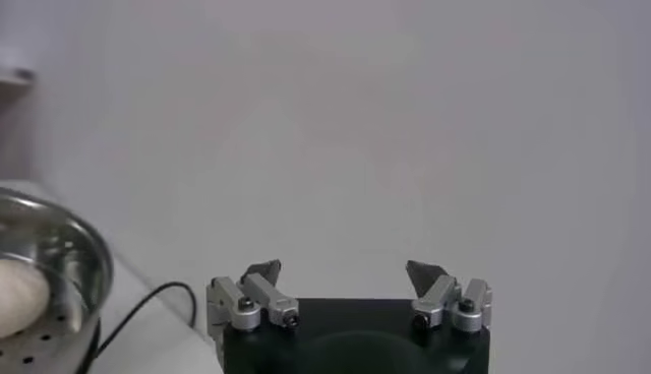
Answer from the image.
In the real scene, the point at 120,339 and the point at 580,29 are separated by 67.6 centimetres, point to point.
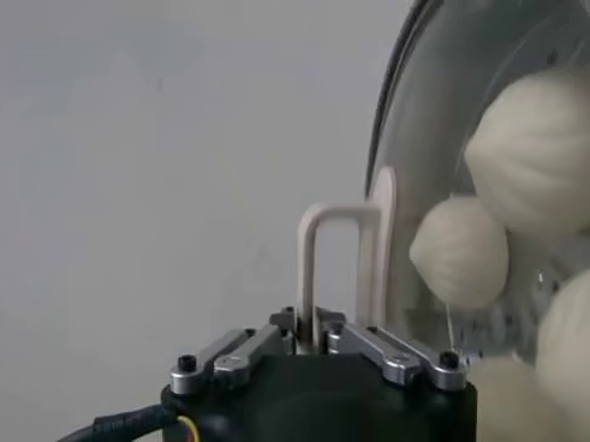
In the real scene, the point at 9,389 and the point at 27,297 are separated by 15.1 centimetres, point to point.
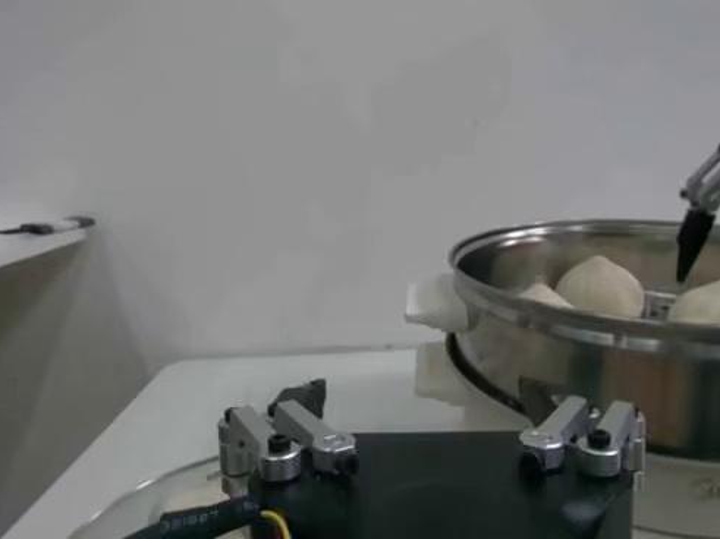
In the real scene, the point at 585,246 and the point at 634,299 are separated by 8.4 centimetres, point to point.
